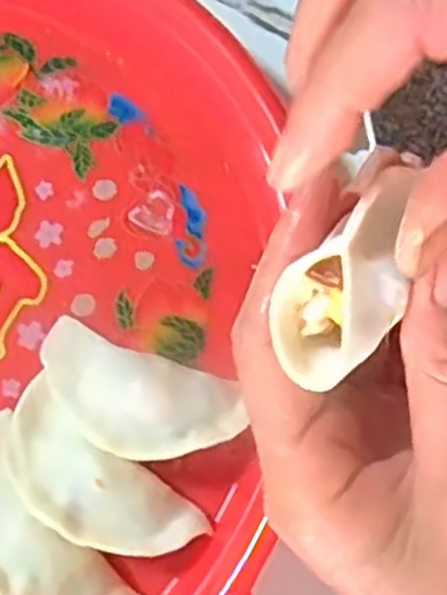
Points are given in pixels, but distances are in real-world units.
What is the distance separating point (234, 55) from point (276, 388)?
0.158m

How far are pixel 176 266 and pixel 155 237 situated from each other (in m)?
0.014

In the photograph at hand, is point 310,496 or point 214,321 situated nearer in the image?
point 310,496

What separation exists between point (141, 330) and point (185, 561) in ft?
0.272

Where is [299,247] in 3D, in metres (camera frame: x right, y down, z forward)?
(0.019, -0.012, 0.196)

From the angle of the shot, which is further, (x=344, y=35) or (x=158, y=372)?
(x=158, y=372)

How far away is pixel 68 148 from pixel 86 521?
0.143m

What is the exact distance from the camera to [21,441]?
28.5 centimetres

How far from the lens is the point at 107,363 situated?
0.290m

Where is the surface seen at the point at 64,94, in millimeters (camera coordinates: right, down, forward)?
(-65, -83, 329)

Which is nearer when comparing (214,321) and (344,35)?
(344,35)

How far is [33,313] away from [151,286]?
0.045m

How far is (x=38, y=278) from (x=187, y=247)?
2.26 inches

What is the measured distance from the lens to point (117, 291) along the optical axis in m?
0.308

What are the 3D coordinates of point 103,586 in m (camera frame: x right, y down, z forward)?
(-0.039, 0.093, 0.273)

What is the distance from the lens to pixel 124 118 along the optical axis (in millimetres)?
327

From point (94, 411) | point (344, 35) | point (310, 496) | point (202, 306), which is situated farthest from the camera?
point (202, 306)

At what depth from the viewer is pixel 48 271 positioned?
12.27 inches

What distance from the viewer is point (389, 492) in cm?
19.5

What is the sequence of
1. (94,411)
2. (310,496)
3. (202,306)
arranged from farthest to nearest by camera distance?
(202,306) > (94,411) > (310,496)

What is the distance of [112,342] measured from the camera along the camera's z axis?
0.302 metres

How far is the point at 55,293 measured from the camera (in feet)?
1.016

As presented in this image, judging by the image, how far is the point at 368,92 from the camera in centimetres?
16.1
